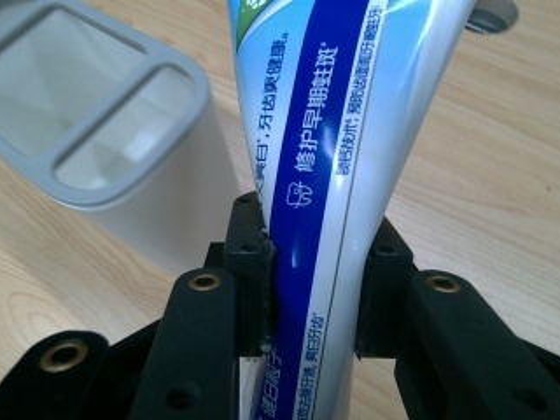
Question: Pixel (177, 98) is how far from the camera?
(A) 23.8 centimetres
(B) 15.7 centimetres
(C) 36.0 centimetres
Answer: (B)

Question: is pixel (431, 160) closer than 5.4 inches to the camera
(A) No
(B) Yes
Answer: (A)

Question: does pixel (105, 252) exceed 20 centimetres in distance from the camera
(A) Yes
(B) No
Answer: (A)

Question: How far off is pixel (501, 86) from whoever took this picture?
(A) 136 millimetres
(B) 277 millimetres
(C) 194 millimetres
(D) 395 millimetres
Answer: (B)

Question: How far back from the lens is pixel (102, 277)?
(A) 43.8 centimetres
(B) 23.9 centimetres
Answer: (B)

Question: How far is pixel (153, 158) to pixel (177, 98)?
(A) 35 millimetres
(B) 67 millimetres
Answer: (A)

